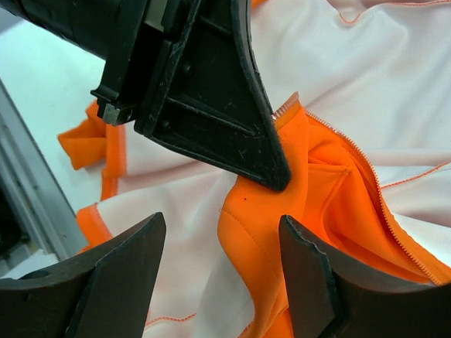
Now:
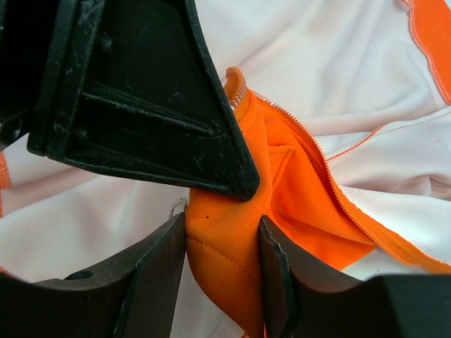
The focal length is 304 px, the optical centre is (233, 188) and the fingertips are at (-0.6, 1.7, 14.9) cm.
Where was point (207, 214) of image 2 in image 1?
[245, 197]
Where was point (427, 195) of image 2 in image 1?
out of view
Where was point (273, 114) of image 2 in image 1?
[333, 137]
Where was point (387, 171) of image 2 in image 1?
out of view
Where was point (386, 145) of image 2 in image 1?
out of view
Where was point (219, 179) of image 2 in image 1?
[256, 170]
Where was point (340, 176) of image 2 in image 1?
[397, 204]
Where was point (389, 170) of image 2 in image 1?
out of view
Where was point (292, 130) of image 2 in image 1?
[350, 153]
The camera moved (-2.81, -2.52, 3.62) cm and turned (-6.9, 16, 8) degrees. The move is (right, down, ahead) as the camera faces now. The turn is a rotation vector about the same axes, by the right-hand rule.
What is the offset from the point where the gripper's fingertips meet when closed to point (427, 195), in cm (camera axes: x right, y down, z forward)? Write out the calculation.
Match in image 1: out of view, so can't triangulate
Depth by eye: about 27.9 cm
Right of the camera: about 18.0 cm
Down from the camera: about 0.6 cm
Offset = (right, down, depth) - fingertips = (18.0, 0.6, 27.9) - (-0.6, 1.7, 14.9) = (18.6, -1.1, 13.0) cm
Would closing now pinch that exact spot? no
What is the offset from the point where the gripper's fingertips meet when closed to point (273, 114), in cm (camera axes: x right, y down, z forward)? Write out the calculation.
Match in image 1: (333, 137)
Lens distortion: small
Corrected for the turn = (333, 137) rotated by (6.9, -16, -8) degrees = (236, 94)
Parallax in x = 236 - 273 = -37 px
Pixels from centre = 236 - 233 = 3 px
Depth = (focal length * move right - pixels from centre * move ahead) / parallax = (304 * (-2.81) - 3 * 3.62) / (-37) = (-854.24 - 10.86) / (-37) = -865.1 / (-37) = 23.4 cm
Right of the camera = (x - centre x) * depth / focal length = (273 - 233) * 23.4 / 304 = 3.1 cm
Down from the camera = (y - centre y) * depth / focal length = (114 - 188) * 23.4 / 304 = -5.7 cm
Offset = (right, down, depth) - fingertips = (3.1, -5.7, 23.4) - (-0.6, 1.7, 14.9) = (3.7, -7.4, 8.5) cm
Would closing now pinch that exact spot? no
